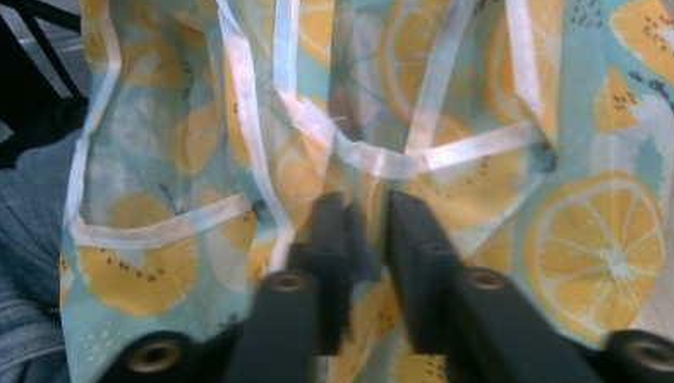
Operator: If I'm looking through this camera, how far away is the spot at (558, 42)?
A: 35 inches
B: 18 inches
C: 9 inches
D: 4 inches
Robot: D
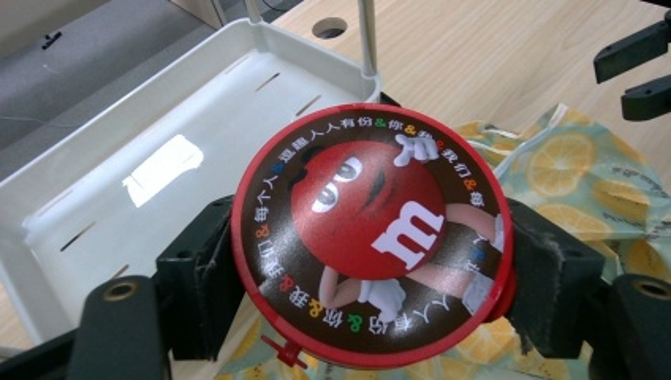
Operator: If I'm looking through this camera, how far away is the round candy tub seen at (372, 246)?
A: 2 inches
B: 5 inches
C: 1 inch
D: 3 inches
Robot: D
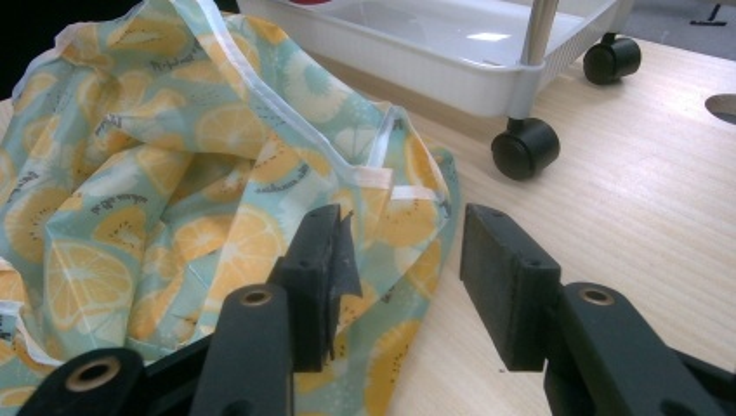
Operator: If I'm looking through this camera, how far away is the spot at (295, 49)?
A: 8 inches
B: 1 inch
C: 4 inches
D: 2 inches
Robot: A
